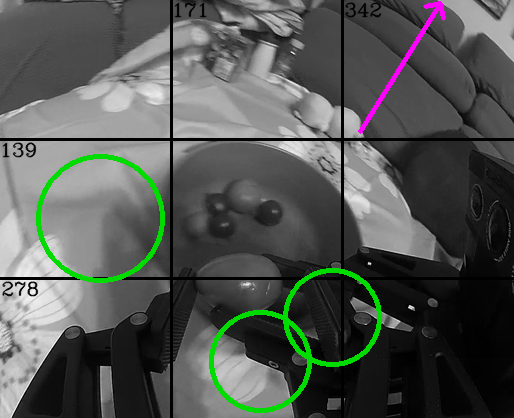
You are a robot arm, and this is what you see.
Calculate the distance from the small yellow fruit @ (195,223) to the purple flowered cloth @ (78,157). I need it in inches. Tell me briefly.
Approximately 7.5 inches.
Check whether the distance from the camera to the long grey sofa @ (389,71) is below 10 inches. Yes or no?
no
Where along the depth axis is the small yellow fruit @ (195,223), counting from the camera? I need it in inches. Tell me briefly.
9.6 inches or so.
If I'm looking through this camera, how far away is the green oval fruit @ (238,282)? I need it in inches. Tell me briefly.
That's 4.2 inches.
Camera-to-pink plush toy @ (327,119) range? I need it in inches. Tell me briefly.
Maybe 20.7 inches.
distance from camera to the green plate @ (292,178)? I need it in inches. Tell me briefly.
11.5 inches or so.
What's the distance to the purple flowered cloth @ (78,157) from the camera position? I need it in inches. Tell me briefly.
That's 9.8 inches.
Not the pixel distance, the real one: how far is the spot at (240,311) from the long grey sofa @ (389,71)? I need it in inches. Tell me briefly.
It comes to 31.3 inches.
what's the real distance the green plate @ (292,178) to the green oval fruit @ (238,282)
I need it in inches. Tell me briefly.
Looks like 8.1 inches.
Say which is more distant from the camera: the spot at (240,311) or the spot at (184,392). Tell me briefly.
The spot at (184,392) is the more distant one.
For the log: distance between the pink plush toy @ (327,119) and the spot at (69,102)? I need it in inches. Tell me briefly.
About 21.8 inches, straight-line.
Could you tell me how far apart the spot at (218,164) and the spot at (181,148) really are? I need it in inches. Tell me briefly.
Approximately 3.2 inches.
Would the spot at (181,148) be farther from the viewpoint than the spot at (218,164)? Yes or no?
yes
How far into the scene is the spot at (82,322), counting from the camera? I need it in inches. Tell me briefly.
It's about 6.2 inches away.
